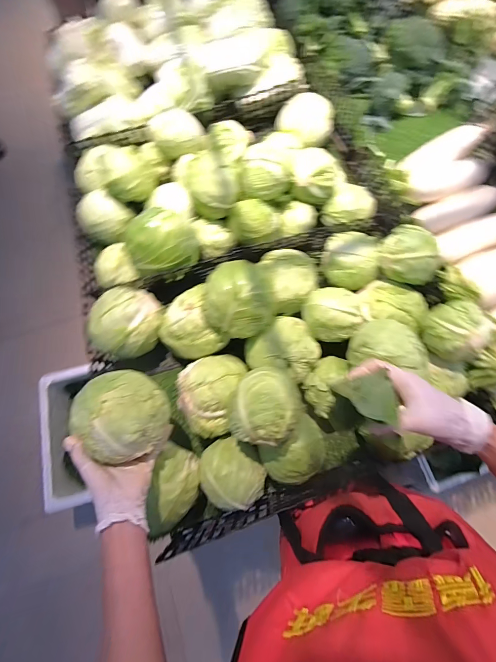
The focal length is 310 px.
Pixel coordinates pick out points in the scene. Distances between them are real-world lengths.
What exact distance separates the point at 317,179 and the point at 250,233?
19.2cm

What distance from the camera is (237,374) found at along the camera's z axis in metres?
0.607

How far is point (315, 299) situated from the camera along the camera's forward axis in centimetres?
61.0

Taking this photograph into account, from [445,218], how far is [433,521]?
62.6 centimetres

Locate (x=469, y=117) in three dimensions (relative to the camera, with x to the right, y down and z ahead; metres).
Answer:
(0.610, -0.589, 0.768)

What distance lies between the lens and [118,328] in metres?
0.636

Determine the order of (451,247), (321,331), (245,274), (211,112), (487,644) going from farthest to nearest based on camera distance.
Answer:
(211,112) → (451,247) → (321,331) → (245,274) → (487,644)

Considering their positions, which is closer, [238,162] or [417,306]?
[417,306]

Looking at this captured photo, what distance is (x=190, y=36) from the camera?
89.6 cm

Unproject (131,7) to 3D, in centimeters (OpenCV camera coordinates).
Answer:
(-33.9, -94.2, 83.0)

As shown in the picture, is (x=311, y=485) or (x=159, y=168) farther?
(x=159, y=168)

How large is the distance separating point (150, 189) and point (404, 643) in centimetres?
83.5

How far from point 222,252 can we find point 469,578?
0.663 m

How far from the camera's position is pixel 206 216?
708 millimetres

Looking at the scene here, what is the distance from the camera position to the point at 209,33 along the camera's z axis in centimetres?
89.0

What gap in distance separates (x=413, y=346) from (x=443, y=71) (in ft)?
2.601

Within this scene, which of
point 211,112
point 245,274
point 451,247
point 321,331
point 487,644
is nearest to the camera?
point 487,644

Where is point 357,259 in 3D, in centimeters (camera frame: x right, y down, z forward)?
(23.6, -15.7, 64.6)

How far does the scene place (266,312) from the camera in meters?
0.590

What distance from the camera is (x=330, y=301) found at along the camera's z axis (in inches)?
24.00

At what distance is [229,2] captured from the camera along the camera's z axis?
898 millimetres

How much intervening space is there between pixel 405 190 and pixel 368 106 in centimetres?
29.9

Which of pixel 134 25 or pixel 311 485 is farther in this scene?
pixel 134 25
